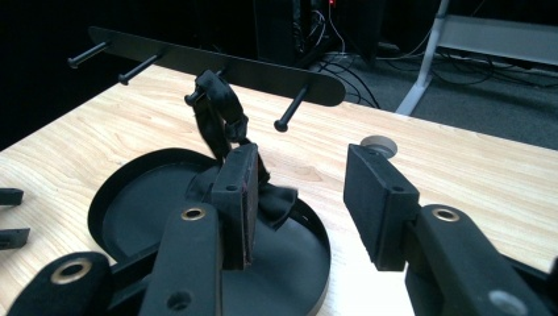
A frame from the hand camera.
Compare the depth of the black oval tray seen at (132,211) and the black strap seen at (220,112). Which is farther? the black oval tray
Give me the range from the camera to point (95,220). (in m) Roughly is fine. 0.33m
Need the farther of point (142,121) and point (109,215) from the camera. point (142,121)
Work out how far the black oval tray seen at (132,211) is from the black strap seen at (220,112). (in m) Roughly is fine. 0.23m
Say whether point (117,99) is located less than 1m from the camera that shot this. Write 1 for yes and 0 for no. 1
